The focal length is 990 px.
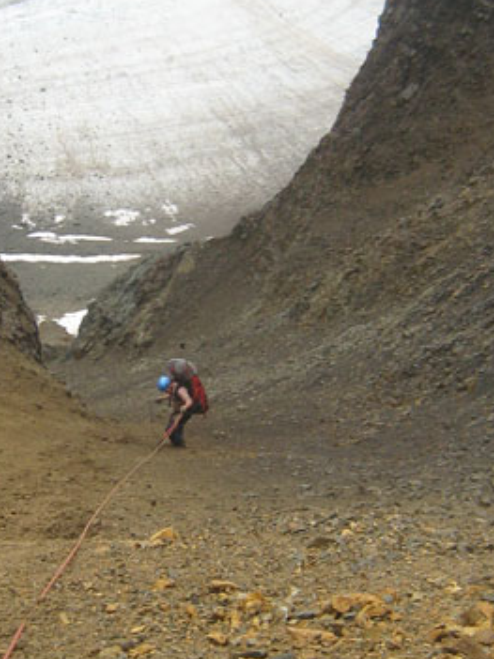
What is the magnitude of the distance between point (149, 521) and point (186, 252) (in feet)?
43.0

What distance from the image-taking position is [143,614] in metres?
4.70

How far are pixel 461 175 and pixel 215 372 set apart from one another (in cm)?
442

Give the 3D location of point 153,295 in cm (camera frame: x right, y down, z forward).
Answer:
(-180, -65, 1874)

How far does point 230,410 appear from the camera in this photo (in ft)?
37.3

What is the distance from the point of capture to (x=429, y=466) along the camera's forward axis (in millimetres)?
7440

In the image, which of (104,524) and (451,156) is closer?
(104,524)

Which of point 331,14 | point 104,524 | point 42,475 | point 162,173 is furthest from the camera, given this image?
point 331,14

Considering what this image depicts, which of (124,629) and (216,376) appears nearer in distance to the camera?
(124,629)

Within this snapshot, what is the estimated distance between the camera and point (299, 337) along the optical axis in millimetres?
13564

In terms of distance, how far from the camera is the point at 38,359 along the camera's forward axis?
1293 centimetres

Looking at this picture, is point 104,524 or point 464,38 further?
point 464,38

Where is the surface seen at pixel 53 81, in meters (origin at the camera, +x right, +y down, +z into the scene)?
(-8.05, -10.33, 40.41)

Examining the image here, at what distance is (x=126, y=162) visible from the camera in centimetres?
3629

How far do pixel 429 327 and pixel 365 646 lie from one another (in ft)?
21.5

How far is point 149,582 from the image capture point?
514 centimetres

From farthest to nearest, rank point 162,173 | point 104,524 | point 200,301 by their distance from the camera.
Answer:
1. point 162,173
2. point 200,301
3. point 104,524

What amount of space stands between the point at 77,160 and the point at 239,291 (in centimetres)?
2094

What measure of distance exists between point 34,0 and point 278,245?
32.6 metres

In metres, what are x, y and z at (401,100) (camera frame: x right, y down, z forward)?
(2.50, -3.75, 16.31)

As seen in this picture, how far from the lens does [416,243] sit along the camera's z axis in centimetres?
1295

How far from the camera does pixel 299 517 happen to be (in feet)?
21.1

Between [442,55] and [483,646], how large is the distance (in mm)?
13495
